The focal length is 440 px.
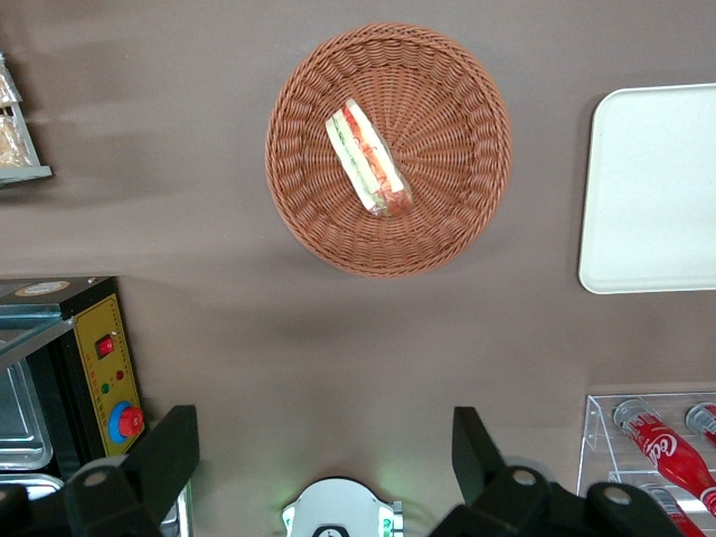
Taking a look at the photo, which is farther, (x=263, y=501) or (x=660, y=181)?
(x=263, y=501)

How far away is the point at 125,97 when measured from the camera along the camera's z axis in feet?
1.845

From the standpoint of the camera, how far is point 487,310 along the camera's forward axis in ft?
2.058

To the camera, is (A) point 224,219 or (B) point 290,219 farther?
(A) point 224,219

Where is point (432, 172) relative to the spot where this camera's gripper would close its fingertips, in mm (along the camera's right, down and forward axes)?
(104, -183, 395)

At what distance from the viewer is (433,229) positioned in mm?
576

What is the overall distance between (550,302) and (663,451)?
232 mm

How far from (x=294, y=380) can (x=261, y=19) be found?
0.500 meters

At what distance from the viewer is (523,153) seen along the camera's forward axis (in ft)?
1.844

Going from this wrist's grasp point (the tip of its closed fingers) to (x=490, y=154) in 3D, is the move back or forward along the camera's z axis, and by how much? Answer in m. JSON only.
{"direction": "forward", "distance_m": 0.360}

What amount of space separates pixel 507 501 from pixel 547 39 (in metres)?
0.576

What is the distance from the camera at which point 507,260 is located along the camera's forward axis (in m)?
0.605

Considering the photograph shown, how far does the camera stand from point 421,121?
53.9 cm

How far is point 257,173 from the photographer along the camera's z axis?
0.584 m

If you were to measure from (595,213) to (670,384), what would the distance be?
0.300 m

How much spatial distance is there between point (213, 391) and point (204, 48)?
1.612 ft

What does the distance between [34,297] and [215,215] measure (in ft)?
0.820

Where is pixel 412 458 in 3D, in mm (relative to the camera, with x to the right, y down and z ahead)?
(84, 301, 707)

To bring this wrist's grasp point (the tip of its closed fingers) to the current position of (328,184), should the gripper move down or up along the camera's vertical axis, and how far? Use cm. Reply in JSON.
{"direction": "up", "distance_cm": 17.1}

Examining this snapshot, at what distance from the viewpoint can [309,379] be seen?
672 millimetres

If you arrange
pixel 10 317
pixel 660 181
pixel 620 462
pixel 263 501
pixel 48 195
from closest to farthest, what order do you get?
pixel 10 317 → pixel 660 181 → pixel 48 195 → pixel 620 462 → pixel 263 501

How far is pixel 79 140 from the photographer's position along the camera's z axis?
1.905 ft

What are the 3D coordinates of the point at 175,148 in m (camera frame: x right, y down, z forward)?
(-0.249, -0.169, 0.579)

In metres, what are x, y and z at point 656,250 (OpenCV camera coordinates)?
(0.404, -0.033, 0.589)

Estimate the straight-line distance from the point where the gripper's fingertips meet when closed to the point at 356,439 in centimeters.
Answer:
57.8

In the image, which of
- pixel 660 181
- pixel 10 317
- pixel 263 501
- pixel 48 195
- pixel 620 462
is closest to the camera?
pixel 10 317

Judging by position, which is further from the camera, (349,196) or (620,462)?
(620,462)
